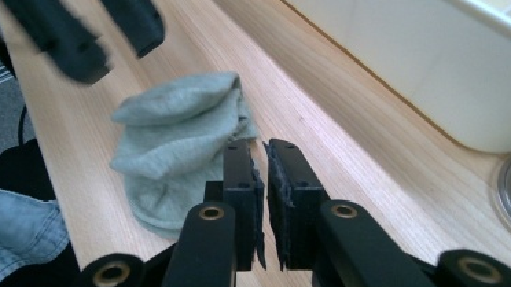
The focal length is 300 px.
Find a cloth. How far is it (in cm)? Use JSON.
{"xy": [186, 117], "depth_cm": 18.9}
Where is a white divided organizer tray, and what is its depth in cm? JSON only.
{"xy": [433, 30], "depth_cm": 14.2}
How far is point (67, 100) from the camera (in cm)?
23.4
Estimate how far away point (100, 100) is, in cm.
22.9
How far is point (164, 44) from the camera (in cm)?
24.8
